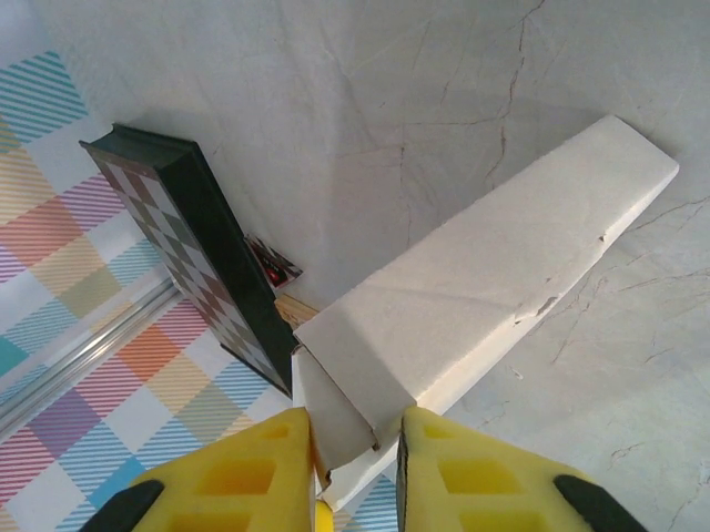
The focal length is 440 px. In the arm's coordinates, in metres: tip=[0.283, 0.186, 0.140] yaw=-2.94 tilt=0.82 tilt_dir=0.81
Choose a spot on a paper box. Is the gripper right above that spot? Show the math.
Paper box: at (488, 254)
Spot straight below the gripper: (356, 431)
Error right in the picture ≈ -0.002 m
Error up in the picture ≈ 0.007 m
Picture right, in the arm's axes = (cos(yaw), sin(yaw)) = (cos(-2.94), sin(-2.94)) = (-0.980, -0.200)
Picture up, in the arm's axes = (-sin(yaw), cos(yaw)) = (0.200, -0.980)
Move = error right × picture right + error up × picture up = -0.002 × (-0.980, -0.200) + 0.007 × (0.200, -0.980) = (0.003, -0.006) m
New position = tip + move = (0.283, 0.186) + (0.003, -0.006) = (0.286, 0.180) m
Distance to move = √(0.003² + (-0.006)²) = 0.007 m
Lined up (within 0.02 m)? 0.007 < 0.02, so yes
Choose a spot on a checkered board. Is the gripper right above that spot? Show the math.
Checkered board: at (183, 244)
Spot straight below the gripper: (356, 431)
Error right in the picture ≈ -0.309 m
Error up in the picture ≈ -0.235 m, ignoring height (the point only appears above the landing spot because of the viewpoint)
Picture right, in the arm's axes = (cos(yaw), sin(yaw)) = (cos(-2.94), sin(-2.94)) = (-0.980, -0.200)
Picture up, in the arm's axes = (-sin(yaw), cos(yaw)) = (0.200, -0.980)
Move = error right × picture right + error up × picture up = -0.309 × (-0.980, -0.200) + (-0.235) × (0.200, -0.980) = (0.256, 0.292) m
New position = tip + move = (0.283, 0.186) + (0.256, 0.292) = (0.539, 0.478) m
Distance to move = √(0.256² + 0.292²) = 0.388 m
Lined up (within 0.02 m)? 0.388 ≥ 0.02, so no
